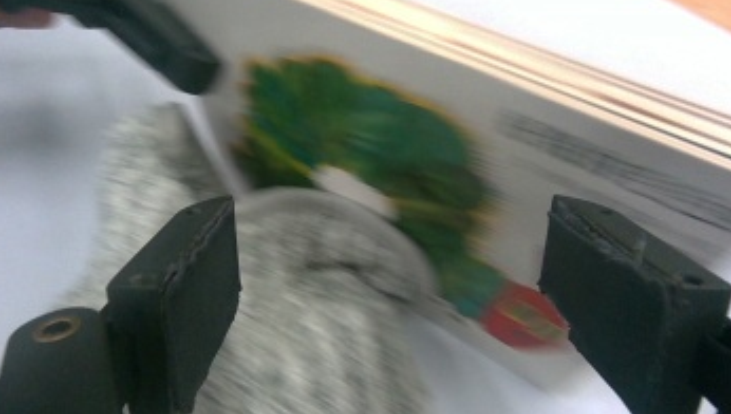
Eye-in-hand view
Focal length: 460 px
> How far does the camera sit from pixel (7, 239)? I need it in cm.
About 22.1 cm
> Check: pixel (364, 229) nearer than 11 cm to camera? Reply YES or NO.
NO
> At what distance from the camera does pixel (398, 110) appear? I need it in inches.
About 4.8 in
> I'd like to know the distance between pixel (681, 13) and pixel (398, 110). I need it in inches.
About 13.0 in
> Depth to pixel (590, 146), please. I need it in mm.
About 96 mm
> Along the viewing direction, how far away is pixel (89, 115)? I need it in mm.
About 272 mm
